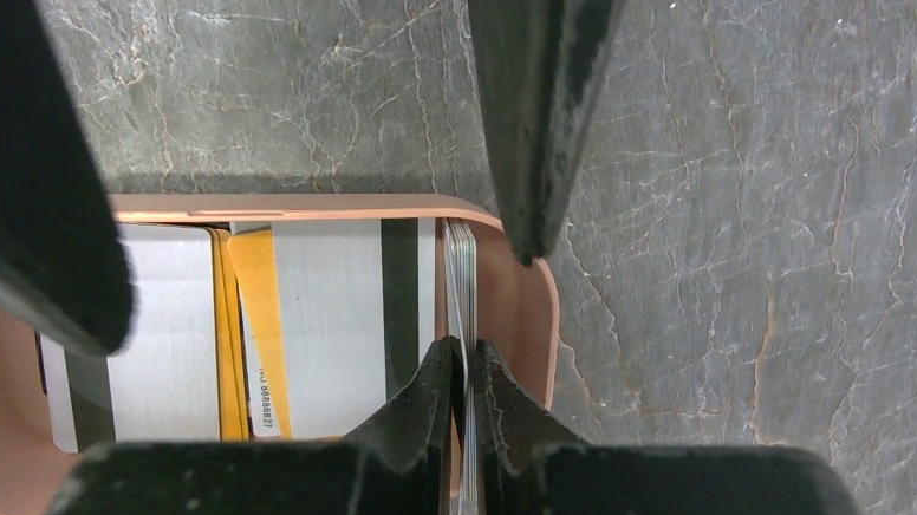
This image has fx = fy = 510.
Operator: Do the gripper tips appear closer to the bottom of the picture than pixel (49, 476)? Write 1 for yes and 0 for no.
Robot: 0
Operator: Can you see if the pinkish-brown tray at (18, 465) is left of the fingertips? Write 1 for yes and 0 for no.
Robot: 1
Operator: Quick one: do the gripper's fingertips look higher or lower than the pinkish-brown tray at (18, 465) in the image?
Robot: higher
